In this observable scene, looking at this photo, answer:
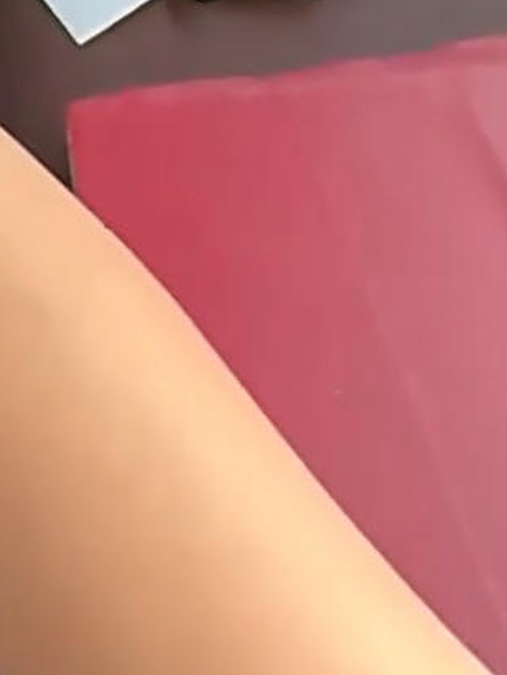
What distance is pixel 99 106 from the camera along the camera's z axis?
0.320 meters

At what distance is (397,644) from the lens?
16.2cm

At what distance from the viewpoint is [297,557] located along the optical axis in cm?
16.5

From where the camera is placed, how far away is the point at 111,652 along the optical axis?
160 millimetres

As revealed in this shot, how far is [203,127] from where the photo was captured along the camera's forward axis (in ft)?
1.047

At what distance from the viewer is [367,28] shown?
0.408m
